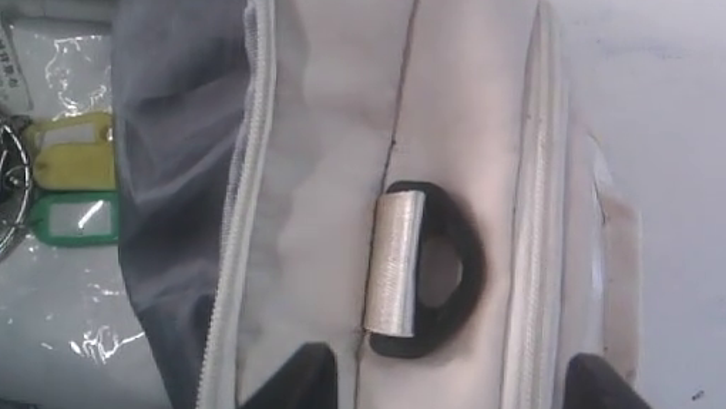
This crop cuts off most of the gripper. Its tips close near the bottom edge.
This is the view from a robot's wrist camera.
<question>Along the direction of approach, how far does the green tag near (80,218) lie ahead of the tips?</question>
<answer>19.3 centimeters</answer>
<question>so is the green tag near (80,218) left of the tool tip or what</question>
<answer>yes</answer>
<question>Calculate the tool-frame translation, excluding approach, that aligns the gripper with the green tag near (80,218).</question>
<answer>16.2 centimeters left, then 3.9 centimeters down</answer>
